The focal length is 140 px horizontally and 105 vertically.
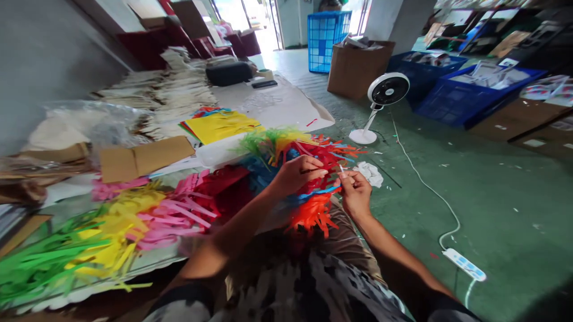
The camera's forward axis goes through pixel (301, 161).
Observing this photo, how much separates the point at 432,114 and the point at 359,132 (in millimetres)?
1065

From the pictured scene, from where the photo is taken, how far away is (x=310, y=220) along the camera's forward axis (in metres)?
0.335

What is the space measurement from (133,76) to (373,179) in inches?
61.45

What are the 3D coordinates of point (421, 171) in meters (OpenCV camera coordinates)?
(1.145, 0.121, 1.339)

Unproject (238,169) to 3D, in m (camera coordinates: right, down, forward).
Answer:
(-0.202, 0.032, 0.452)

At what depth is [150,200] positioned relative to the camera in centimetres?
37.0

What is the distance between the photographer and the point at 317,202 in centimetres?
31.2

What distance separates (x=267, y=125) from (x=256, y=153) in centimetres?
25.9

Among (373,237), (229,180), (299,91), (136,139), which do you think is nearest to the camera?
(373,237)

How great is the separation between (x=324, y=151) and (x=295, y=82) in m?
2.822

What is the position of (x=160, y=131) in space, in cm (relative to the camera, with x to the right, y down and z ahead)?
(-53.3, -15.5, 53.4)

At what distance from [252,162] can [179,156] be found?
0.795ft

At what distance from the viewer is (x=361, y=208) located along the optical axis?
0.302 meters

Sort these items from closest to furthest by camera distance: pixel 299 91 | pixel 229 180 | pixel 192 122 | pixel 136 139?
pixel 229 180, pixel 192 122, pixel 136 139, pixel 299 91

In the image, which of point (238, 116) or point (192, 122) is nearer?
point (192, 122)

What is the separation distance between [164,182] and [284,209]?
44.7 centimetres

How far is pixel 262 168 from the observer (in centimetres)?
41.4

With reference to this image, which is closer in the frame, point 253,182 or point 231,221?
point 231,221

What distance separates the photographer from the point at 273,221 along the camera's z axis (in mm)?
326

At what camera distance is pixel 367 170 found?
16.35 inches

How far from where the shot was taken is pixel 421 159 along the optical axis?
141.8 centimetres

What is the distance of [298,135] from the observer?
0.448 metres
